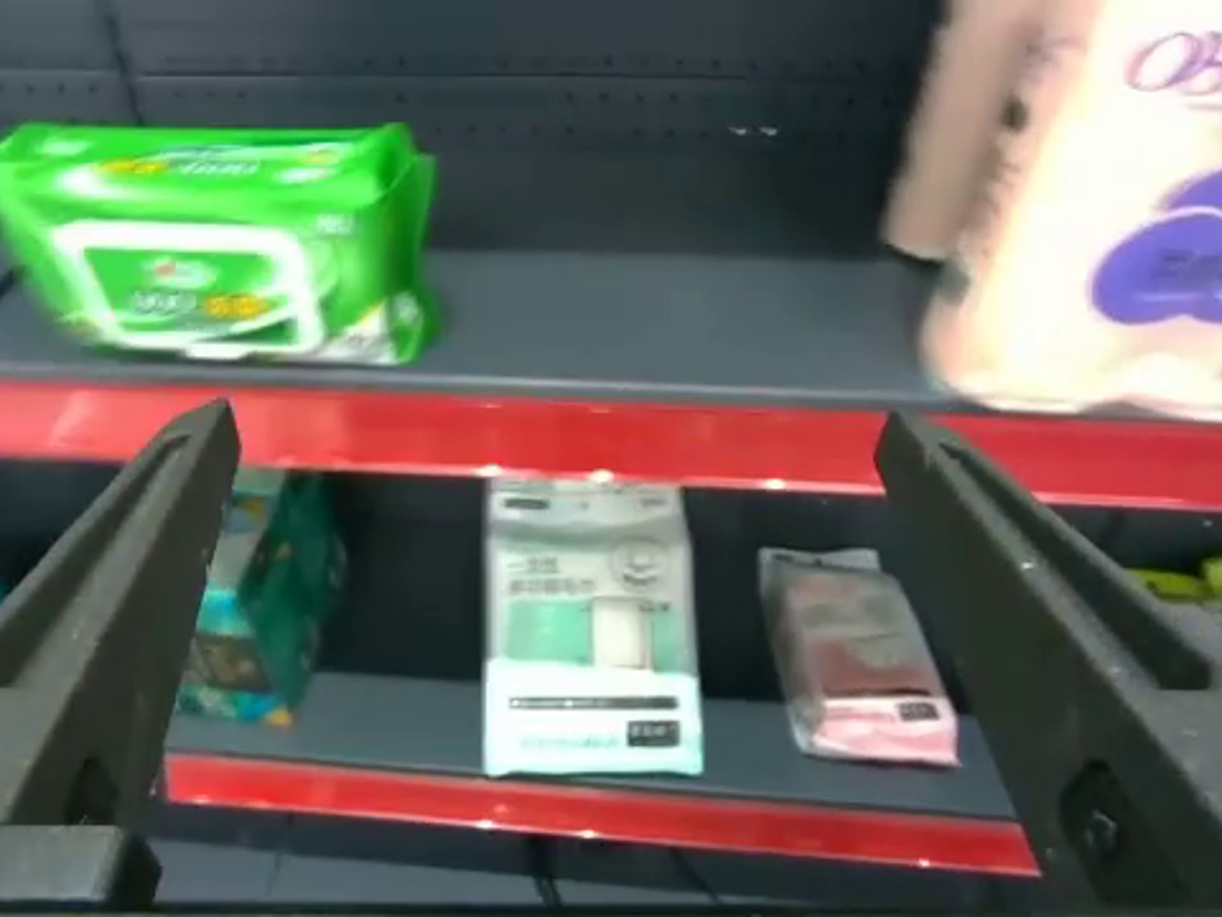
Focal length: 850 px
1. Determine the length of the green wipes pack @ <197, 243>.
approximately 18.8 centimeters
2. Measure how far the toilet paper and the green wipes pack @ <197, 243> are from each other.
approximately 36.8 centimeters
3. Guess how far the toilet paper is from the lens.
approximately 32.0 centimeters
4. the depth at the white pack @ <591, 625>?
approximately 66.0 centimeters
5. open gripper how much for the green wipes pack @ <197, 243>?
approximately 10.2 centimeters
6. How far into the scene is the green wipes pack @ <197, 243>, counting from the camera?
approximately 35.5 centimeters
